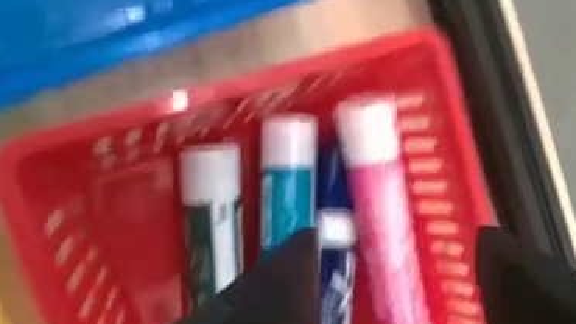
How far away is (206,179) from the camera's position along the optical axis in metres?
0.154

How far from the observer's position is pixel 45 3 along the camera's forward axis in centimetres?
15.5

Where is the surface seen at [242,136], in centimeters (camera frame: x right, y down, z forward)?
(-1.5, -0.9, 17.2)

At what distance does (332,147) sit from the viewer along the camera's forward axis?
16.8cm

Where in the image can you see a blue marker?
(329, 318)

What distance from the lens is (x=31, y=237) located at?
108 millimetres

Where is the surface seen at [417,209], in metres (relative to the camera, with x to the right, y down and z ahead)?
(0.044, 0.016, 0.166)

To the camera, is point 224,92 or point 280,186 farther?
point 280,186

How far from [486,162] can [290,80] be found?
119mm

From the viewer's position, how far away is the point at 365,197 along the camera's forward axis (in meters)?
0.162

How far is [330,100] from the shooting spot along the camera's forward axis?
6.63 inches

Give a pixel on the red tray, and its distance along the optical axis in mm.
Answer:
(53, 187), 130 mm

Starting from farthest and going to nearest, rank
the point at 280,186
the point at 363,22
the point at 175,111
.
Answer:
the point at 363,22
the point at 280,186
the point at 175,111

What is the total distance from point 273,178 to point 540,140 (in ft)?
0.397

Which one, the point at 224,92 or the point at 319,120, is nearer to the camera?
the point at 224,92

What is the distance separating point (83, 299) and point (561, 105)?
1.491 meters

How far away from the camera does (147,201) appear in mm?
163

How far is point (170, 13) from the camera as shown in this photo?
0.166 m

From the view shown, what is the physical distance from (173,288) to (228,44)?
8.2 cm
